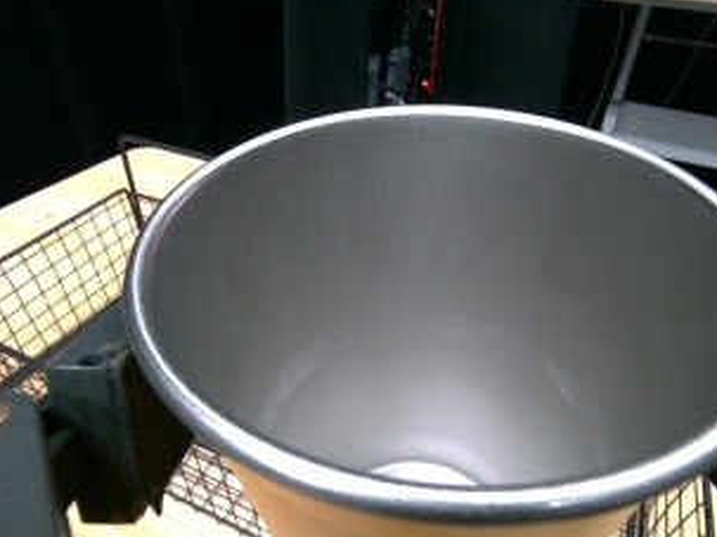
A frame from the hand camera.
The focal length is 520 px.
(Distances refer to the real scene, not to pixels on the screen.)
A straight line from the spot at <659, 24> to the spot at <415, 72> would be 80.1 centimeters long.
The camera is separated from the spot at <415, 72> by 190.7 centimeters.
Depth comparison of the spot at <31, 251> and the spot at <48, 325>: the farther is the spot at <31, 251>.
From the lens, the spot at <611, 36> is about 156.5 centimeters away.
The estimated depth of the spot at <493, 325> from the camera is 12.0 centimeters.
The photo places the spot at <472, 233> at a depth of 11.2 centimeters.
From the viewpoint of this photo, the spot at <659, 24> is 154.6 centimeters away.
